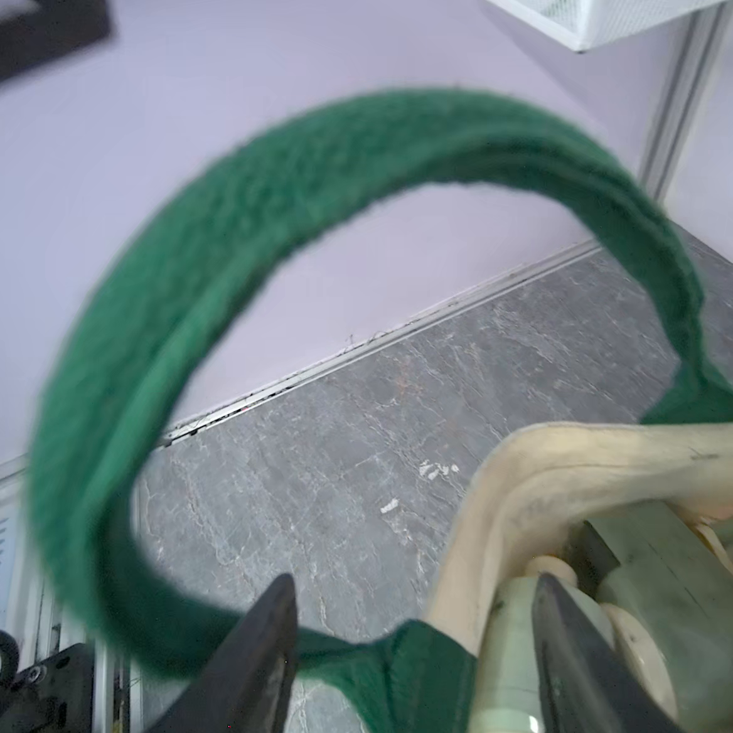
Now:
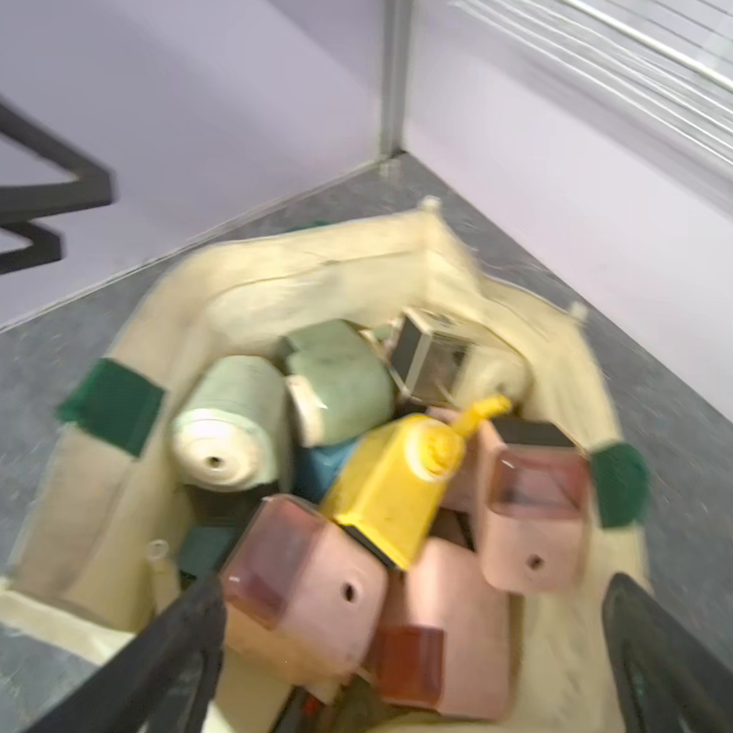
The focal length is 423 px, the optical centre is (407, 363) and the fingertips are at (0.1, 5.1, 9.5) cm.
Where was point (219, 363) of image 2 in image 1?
[518, 581]
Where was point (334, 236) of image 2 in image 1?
out of view
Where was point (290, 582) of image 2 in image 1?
out of view
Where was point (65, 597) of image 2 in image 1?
out of view
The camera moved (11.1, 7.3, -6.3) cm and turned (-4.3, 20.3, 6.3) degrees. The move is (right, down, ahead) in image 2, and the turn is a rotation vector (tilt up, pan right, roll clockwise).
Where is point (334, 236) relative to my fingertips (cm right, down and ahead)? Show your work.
In image 1: out of view, so can't triangulate
Depth by eye: about 27.6 cm
Right of the camera: about -4.8 cm
Down from the camera: about -7.7 cm
Offset = (right, down, depth) - fingertips = (-4.8, -7.7, 27.6) - (0.1, 5.1, 9.5) = (-4.9, -12.8, 18.1) cm
Between the fingers? no
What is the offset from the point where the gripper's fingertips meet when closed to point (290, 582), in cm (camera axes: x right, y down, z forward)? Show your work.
In image 1: out of view, so can't triangulate
Depth by eye: about 21.4 cm
Right of the camera: about -5.9 cm
Down from the camera: about 10.3 cm
Offset = (right, down, depth) - fingertips = (-5.9, 10.3, 21.4) - (0.1, 5.1, 9.5) = (-6.0, 5.2, 11.9) cm
Between the fingers? no
